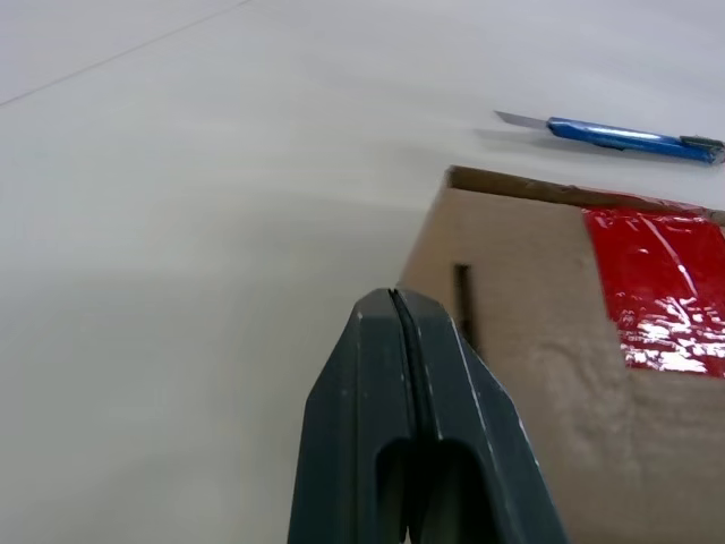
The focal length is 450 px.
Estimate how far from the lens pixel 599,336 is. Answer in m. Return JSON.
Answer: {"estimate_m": 0.110}
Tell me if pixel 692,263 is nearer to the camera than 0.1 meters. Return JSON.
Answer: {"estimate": false}
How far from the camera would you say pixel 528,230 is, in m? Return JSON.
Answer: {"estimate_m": 0.129}
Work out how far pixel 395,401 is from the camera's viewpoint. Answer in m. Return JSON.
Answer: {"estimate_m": 0.059}
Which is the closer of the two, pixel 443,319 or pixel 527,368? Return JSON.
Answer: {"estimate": "pixel 443,319"}
